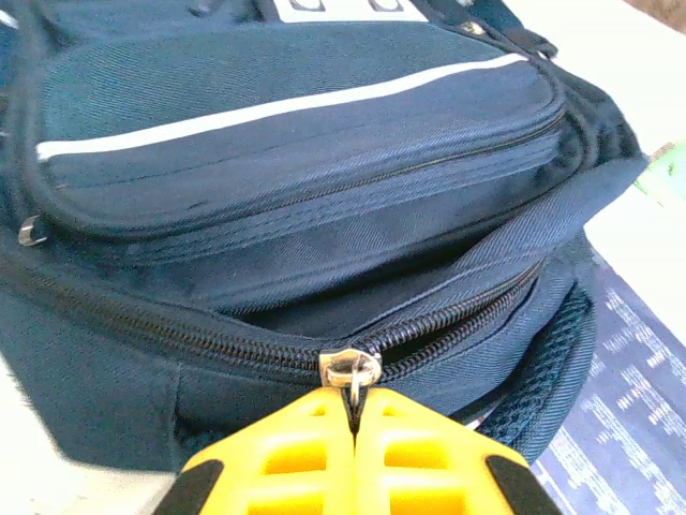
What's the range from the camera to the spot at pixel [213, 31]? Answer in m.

about 0.23 meters

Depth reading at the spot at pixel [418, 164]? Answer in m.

about 0.17 meters

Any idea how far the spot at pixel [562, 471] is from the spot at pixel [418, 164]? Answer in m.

about 0.17 meters

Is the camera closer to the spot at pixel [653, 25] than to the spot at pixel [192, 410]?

no

